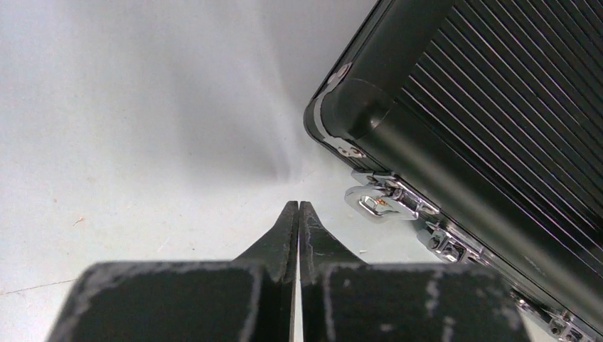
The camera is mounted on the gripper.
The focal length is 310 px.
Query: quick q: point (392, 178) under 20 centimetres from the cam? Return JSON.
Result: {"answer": true}
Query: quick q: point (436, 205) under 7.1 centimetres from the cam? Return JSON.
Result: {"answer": false}
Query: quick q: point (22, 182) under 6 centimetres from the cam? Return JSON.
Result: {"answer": false}
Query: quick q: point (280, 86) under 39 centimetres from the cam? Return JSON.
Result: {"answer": true}
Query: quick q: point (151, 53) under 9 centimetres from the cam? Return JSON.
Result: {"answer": false}
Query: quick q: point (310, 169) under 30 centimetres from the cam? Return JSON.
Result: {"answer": true}
